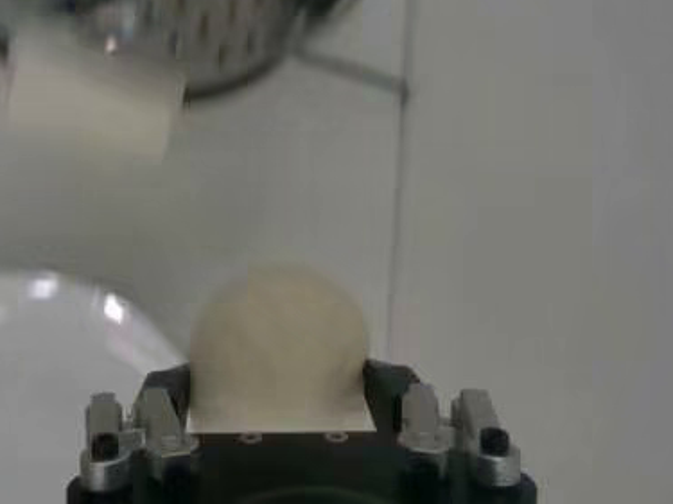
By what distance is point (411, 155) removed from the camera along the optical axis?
0.63 metres

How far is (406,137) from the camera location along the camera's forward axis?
64.0 cm

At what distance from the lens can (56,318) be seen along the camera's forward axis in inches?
16.63

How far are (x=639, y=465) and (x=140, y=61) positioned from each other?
0.78 meters

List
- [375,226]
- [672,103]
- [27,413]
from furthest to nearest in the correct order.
1. [672,103]
2. [375,226]
3. [27,413]

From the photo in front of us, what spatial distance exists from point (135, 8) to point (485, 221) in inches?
17.65

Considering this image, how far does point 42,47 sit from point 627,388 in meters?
0.76

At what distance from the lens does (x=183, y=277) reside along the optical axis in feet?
1.63

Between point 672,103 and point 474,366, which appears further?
point 672,103

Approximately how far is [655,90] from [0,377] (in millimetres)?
833

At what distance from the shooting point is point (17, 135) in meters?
0.42

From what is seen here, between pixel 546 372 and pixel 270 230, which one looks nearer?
pixel 270 230

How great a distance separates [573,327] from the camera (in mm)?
733

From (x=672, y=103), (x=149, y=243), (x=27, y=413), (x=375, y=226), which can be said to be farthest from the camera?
(x=672, y=103)

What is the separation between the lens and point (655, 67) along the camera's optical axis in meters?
0.82

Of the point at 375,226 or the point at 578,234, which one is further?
the point at 578,234

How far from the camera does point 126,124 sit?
11.16 inches

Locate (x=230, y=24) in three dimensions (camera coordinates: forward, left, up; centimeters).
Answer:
(38.3, 7.1, 15.1)

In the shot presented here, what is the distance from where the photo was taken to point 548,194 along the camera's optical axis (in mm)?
709

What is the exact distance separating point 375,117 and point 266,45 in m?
0.26

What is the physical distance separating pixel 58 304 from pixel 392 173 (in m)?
0.36

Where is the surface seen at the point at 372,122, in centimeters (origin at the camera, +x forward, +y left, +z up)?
(61.9, -3.5, 13.3)

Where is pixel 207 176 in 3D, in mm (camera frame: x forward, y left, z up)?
(512, 115, 67)
